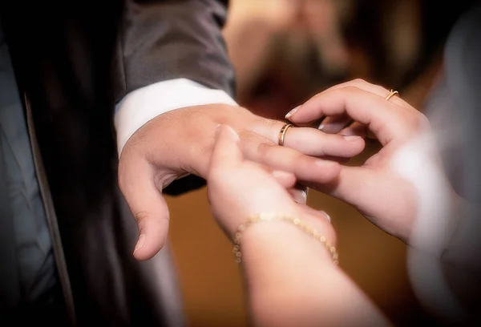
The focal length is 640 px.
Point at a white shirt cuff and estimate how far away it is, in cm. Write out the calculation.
Location: (160, 104)
Edges: (114, 120), (220, 90)
Span in pixels = √((220 - 114)² + (120 - 90)²) = 110 px
True span ≈ 7.5 cm
Depth = focal length × true span / span in pixels = 640 × 7.5 / 110 = 43.6 cm
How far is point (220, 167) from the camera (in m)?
0.348
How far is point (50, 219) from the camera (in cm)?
44.0
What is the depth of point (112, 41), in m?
0.454
